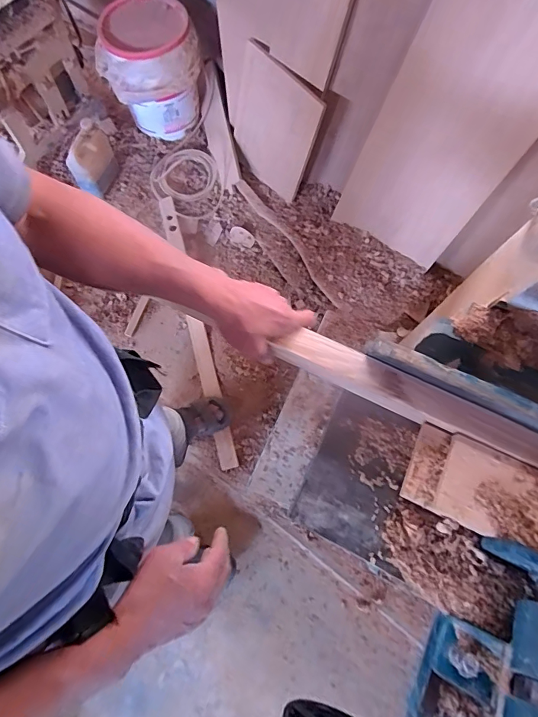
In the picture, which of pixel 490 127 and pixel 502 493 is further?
pixel 490 127

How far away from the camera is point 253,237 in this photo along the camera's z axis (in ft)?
5.074

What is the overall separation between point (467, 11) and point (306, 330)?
1.003 m

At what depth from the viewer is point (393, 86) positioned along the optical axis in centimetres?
116.9

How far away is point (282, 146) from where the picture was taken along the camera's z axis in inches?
54.92

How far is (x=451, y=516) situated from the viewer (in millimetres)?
514

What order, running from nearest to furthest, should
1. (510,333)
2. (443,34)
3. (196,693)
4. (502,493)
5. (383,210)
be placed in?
(502,493)
(510,333)
(443,34)
(196,693)
(383,210)

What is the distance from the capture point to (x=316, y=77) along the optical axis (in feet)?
4.034

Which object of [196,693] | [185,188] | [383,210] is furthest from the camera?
[185,188]

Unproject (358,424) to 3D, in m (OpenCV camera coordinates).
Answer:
(0.117, 0.084, 0.582)

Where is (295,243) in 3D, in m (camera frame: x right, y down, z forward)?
(0.089, -0.413, 1.491)

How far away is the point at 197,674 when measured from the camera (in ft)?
3.962

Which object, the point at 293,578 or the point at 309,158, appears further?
the point at 309,158

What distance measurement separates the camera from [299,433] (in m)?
1.294

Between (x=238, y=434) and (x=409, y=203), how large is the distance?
929mm

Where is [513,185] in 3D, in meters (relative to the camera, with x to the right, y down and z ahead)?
(0.675, -0.484, 1.187)

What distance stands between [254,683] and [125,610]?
0.999 metres

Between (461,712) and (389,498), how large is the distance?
0.694ft

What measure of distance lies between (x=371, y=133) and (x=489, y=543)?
119.9 centimetres

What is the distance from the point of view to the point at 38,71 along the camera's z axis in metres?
1.268

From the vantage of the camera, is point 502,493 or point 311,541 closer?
point 502,493

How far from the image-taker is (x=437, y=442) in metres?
0.550

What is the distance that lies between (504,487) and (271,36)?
4.497 feet
